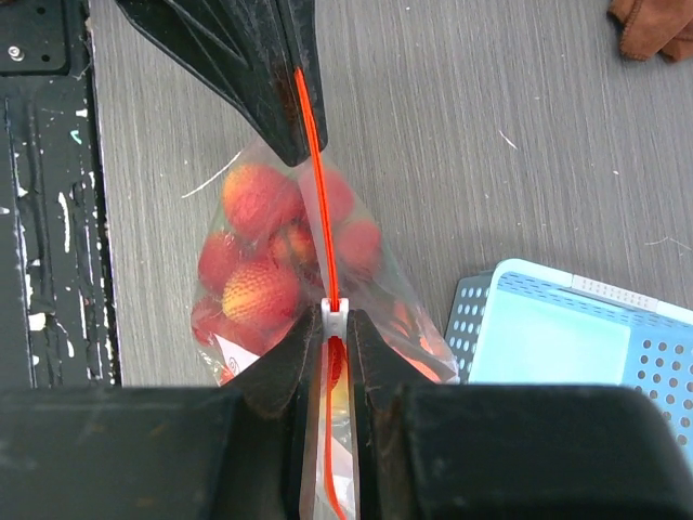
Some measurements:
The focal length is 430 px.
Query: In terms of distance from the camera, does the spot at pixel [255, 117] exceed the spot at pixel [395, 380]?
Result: Yes.
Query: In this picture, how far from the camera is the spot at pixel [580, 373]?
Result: About 41.2 cm.
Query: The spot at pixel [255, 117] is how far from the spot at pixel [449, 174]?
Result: roughly 29.1 cm
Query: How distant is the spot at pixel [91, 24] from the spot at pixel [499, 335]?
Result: Approximately 45.7 cm.
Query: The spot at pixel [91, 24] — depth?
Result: The camera is 36.1 cm from the spot at pixel [91, 24].
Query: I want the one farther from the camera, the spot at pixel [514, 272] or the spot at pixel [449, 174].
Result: Farther: the spot at pixel [449, 174]
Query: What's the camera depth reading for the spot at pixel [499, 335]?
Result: The depth is 40.2 cm.
